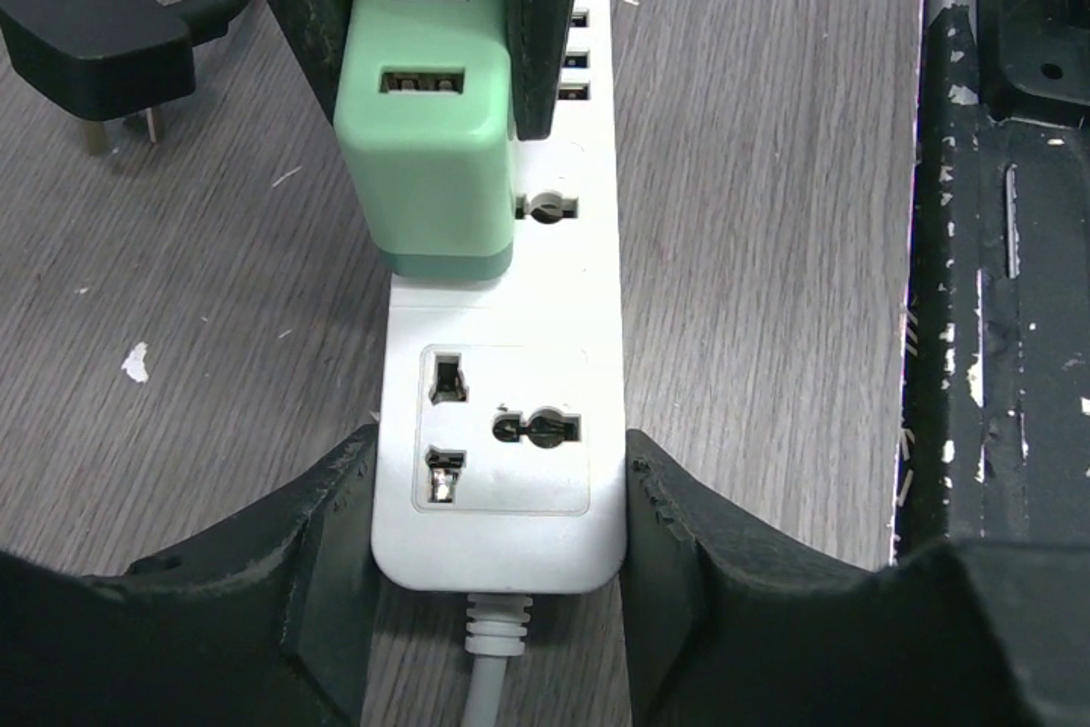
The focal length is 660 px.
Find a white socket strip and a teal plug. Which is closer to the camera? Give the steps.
White socket strip: at (497, 515), depth ~ 12.2 cm
Teal plug: at (426, 82), depth ~ 9.8 cm
Compare the depths: 9.8 < 12.2
Answer: teal plug
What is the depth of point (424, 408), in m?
0.129
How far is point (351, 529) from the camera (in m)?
0.115
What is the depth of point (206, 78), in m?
0.196
